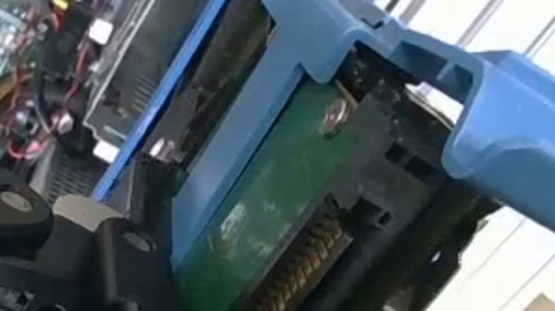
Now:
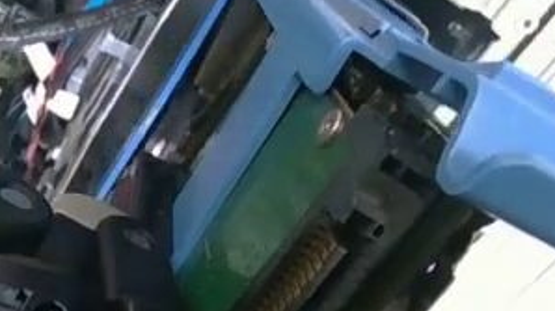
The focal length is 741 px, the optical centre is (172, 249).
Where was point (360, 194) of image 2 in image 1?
moved
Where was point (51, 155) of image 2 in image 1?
[90, 70]
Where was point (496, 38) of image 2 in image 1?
out of view
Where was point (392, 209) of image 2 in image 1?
moved
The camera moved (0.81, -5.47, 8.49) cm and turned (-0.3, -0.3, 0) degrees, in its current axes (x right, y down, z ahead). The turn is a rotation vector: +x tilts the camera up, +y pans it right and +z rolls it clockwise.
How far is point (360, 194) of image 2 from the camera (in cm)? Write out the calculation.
Match in image 1: it moved, so can't triangulate
Depth by eye ≈ 9.2 cm
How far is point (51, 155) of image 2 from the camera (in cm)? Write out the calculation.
Match in image 1: (90, 70)
Lens distortion: small
With the camera's turn undone = (90, 70) rotated by (0.3, 0.3, 0) degrees = (94, 66)
Disparity in y = 66 − 155 = -89 px
Pixels from centre = 66 − 249 = -183 px
Depth = (focal length × move down − pixels from centre × move ahead) ÷ disparity = (741 × (-5.47) − (-183) × 8.49) ÷ (-89) = (-4053.27 − (-1553.67)) ÷ (-89) = -2499.6 ÷ (-89) = 28.1 cm
